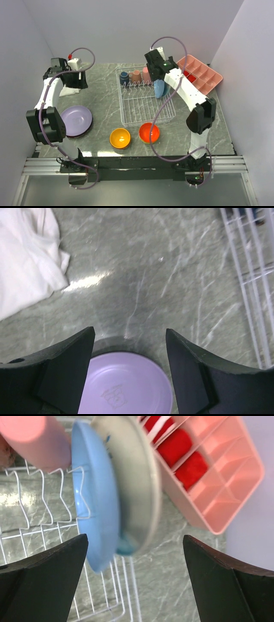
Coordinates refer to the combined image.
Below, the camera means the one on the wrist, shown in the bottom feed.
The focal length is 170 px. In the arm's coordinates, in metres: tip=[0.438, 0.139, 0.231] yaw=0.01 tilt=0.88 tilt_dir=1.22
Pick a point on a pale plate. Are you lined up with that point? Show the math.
Pale plate: at (137, 489)
Where the gripper would land if lowered straight down: (97, 520)
Gap right in the picture ≈ 0.020 m
Gap up in the picture ≈ 0.049 m
Picture right, in the arm's axes = (cos(yaw), sin(yaw)) = (cos(0.01), sin(0.01)) = (1.000, 0.010)
Picture up, in the arm's axes = (-sin(yaw), cos(yaw)) = (-0.010, 1.000)
Move = gap right × picture right + gap up × picture up = 0.020 × (1.000, 0.010) + 0.049 × (-0.010, 1.000) = (0.020, 0.049) m
Goal = tip + move = (0.438, 0.139) + (0.020, 0.049) = (0.458, 0.188) m
Length of the move = √(0.020² + 0.049²) = 0.053 m
Lined up (within 0.02 m)? 0.053 ≥ 0.02, so no
